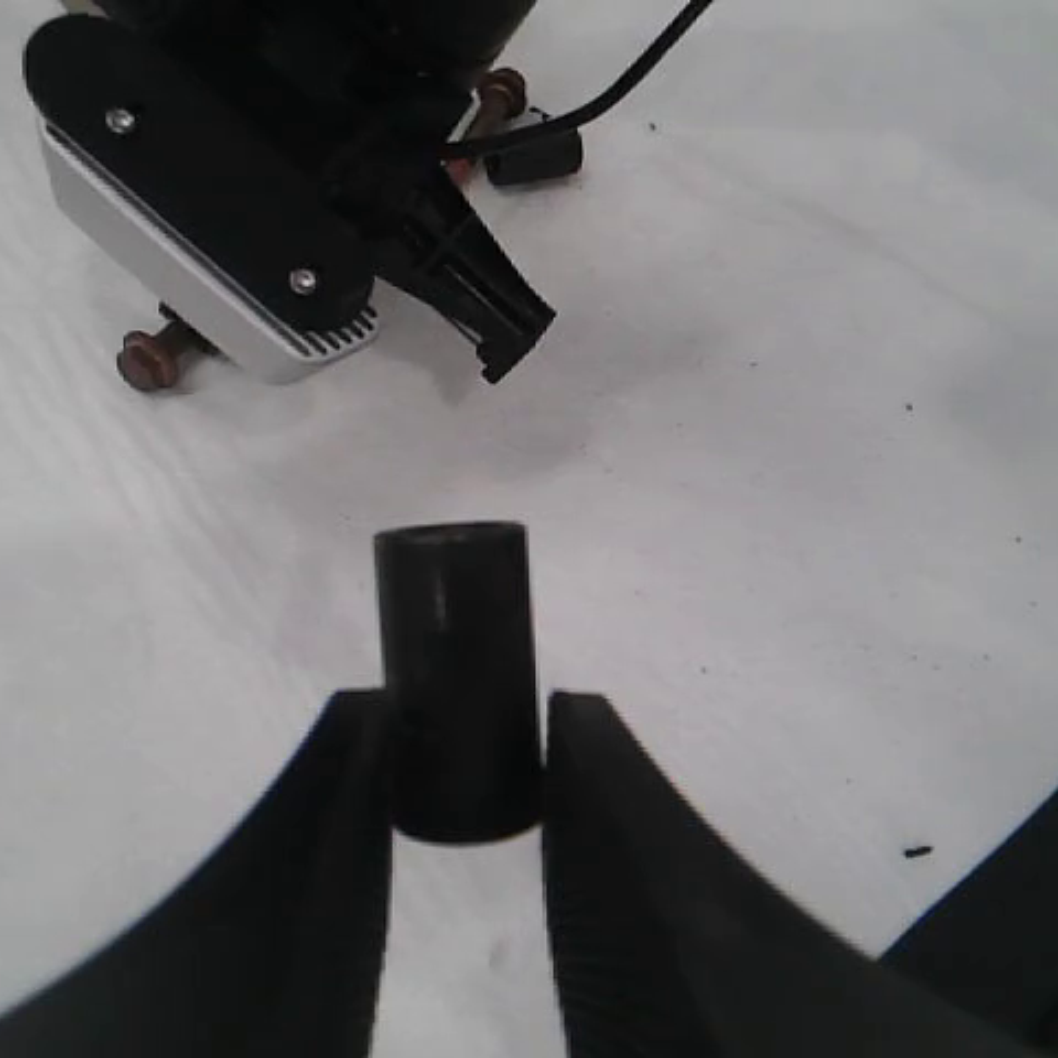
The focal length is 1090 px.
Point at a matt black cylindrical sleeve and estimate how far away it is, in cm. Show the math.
Location: (455, 620)
Edges: (448, 526), (472, 844)
Size in the image = √((472 − 448)² + (844 − 526)²) = 319 px
Actual size ≈ 3.4 cm
Distance = focal length × actual size ÷ size in the image = 1090 × 3.4 ÷ 319 = 11.6 cm
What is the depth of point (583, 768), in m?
0.097
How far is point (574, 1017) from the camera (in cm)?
9.9
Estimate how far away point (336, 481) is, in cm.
36.9
